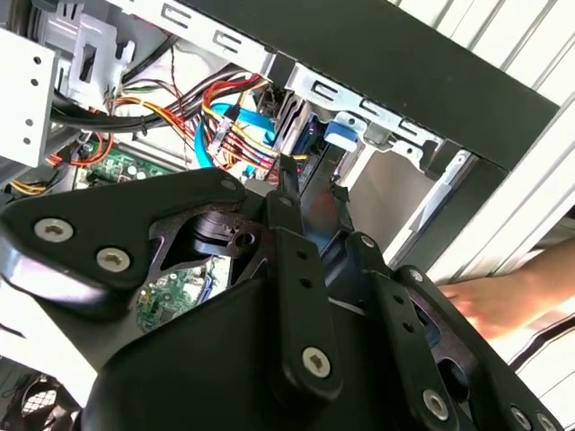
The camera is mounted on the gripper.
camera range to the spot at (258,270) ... 104mm.
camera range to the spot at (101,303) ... 64mm.
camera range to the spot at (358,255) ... 118mm.
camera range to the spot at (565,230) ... 458mm.
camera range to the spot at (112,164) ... 348mm.
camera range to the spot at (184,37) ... 154mm.
